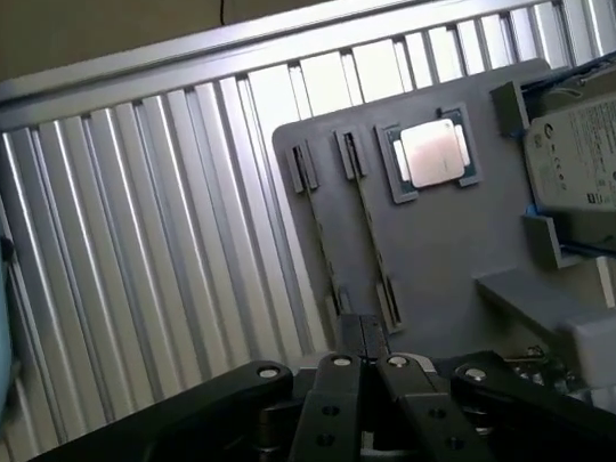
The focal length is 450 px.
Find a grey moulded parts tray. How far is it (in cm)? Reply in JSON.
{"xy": [397, 251], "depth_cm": 32.5}
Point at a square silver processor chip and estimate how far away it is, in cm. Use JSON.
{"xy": [432, 156], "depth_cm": 31.1}
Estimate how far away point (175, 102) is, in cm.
33.3
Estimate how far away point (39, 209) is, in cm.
33.5
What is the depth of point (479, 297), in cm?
32.6
